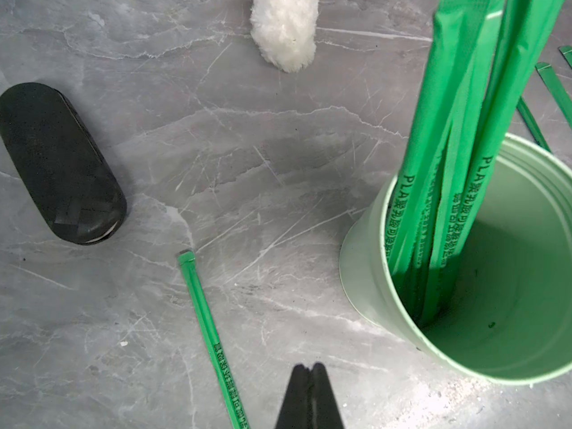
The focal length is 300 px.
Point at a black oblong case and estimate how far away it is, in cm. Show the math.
Position in the image: (63, 170)
Endpoints: (15, 85), (102, 240)
Apparent size = sqrt((102 - 15)^2 + (240 - 85)^2) = 178 px
Physical size ≈ 16.7 cm
Distance from the camera = focal length * physical size / apparent size = 300 * 16.7 / 178 = 28.1 cm
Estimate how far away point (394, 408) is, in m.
0.252
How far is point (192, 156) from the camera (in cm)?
30.0
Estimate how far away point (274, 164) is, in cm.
29.9
